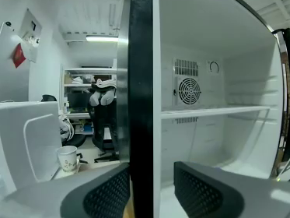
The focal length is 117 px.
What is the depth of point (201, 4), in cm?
15.9
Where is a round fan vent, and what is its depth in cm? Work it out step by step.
Location: (187, 91)
Edge pixels: (189, 78), (189, 104)
Size in pixels = 104 − 78 = 26 px
True size ≈ 8.1 cm
Depth = focal length × true size ÷ size in pixels = 117 × 8.1 ÷ 26 = 36.4 cm
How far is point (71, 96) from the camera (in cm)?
256.7
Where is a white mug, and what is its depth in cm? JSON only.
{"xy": [69, 158], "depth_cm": 29.1}
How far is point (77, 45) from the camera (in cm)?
296.4
